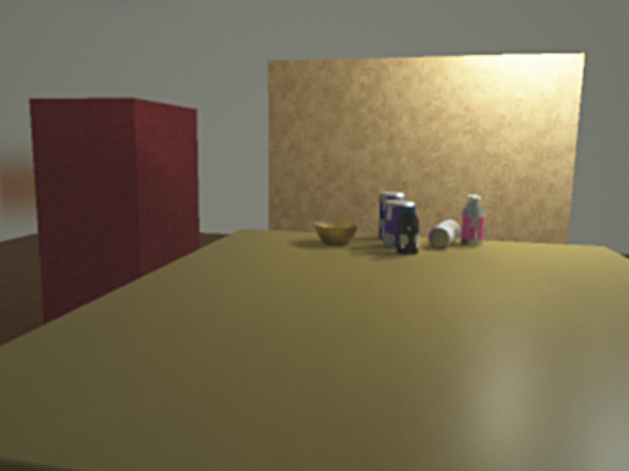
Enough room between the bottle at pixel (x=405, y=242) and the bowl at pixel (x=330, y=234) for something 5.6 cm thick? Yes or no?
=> Yes
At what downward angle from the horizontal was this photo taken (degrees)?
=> 11
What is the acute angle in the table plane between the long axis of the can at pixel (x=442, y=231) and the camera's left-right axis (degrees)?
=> 63
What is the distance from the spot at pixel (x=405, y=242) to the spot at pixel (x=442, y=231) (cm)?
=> 11.9
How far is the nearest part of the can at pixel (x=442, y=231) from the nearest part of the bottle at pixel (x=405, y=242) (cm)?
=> 5.9
